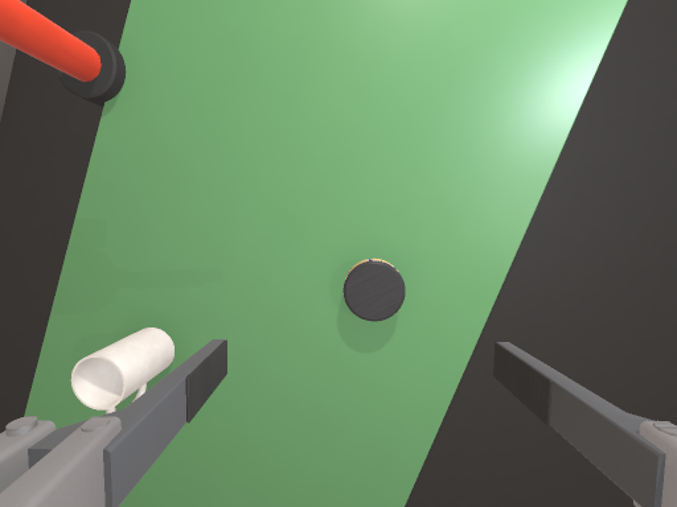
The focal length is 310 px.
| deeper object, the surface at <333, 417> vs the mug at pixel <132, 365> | the surface at <333, 417> |
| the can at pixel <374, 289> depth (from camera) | 16.4 inches |
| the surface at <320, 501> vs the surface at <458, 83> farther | the surface at <320, 501> |
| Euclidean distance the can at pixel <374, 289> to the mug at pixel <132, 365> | 13.0 inches |
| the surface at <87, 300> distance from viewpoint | 19.1 inches |
